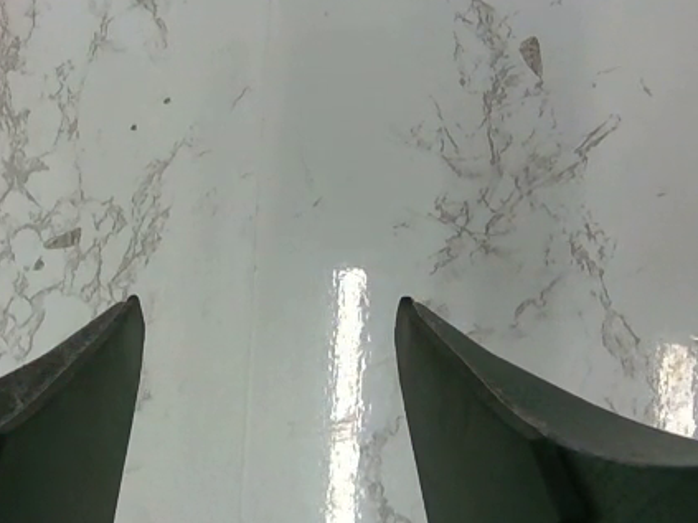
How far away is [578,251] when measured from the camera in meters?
0.245

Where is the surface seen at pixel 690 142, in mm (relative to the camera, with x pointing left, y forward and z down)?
(-117, 233, -41)

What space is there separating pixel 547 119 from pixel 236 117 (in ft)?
0.433

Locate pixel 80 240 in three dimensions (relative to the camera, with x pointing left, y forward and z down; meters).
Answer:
(0.139, 0.319, -0.011)

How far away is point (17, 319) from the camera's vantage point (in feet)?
1.095

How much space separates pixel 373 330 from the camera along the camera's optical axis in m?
0.270

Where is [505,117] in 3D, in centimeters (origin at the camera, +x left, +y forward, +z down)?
(-5.9, 25.2, -5.5)

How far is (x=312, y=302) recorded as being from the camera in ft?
0.913

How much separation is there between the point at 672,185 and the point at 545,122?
0.157ft

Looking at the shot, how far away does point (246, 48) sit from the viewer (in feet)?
0.942

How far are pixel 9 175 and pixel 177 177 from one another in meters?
0.111

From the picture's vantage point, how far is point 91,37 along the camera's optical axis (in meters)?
0.316

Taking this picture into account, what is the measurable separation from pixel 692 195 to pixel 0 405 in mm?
226

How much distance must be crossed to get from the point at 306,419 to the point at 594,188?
148 mm

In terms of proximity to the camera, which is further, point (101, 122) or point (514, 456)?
point (101, 122)

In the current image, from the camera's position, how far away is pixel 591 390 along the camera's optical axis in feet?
0.801

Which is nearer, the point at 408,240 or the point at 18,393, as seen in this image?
the point at 18,393

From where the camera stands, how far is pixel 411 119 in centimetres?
26.4

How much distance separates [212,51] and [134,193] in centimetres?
7.9

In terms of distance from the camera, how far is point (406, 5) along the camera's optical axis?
0.864 feet

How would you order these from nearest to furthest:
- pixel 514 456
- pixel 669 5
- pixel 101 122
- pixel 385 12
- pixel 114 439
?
pixel 514 456, pixel 114 439, pixel 669 5, pixel 385 12, pixel 101 122

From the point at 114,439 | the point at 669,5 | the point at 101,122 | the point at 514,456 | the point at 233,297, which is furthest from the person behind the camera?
the point at 101,122
